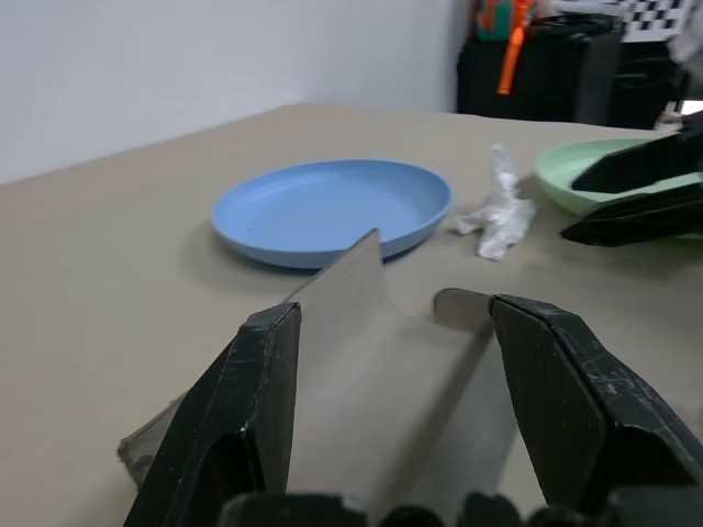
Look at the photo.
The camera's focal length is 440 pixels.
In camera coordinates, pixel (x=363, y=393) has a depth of 7.5 in.
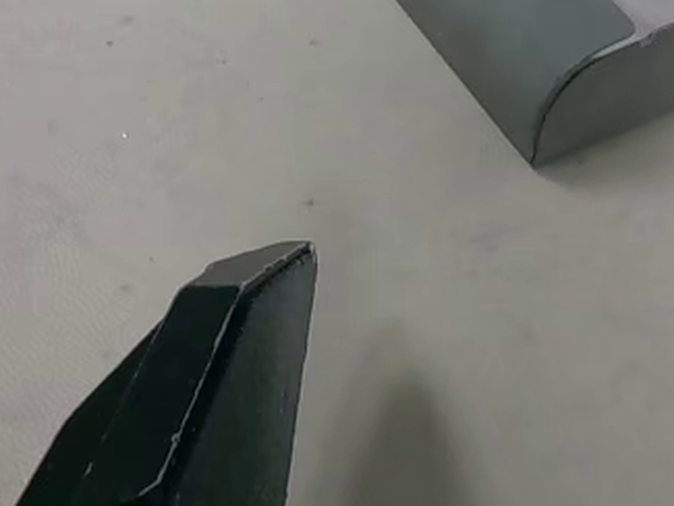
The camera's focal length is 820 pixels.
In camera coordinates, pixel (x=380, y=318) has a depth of 5.1 in.
